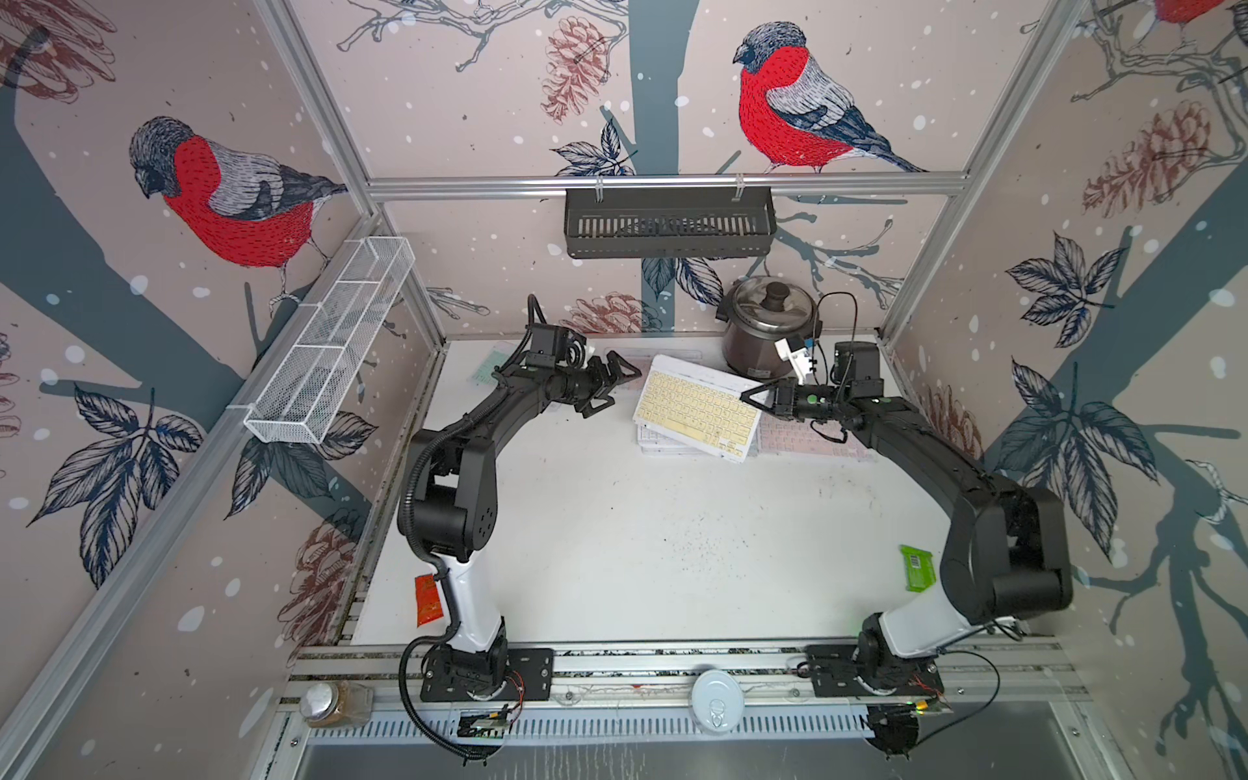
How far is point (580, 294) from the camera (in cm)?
118.7
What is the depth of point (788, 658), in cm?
79.0
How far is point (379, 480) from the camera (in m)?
1.02
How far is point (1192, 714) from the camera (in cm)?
58.6
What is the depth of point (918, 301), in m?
1.15
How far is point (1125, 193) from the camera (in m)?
0.62
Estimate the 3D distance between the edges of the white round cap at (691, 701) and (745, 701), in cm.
7.7
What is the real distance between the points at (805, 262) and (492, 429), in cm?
86.1
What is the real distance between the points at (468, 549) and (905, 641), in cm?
56.4
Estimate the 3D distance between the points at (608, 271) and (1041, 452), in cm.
90.5
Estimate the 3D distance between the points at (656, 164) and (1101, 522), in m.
0.93
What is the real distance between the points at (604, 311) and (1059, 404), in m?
0.91
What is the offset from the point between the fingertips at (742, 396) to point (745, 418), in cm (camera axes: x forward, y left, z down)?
-1.1, -0.2, 3.7
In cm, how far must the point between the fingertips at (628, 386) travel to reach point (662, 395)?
6.8
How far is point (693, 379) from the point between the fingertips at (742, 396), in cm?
10.4
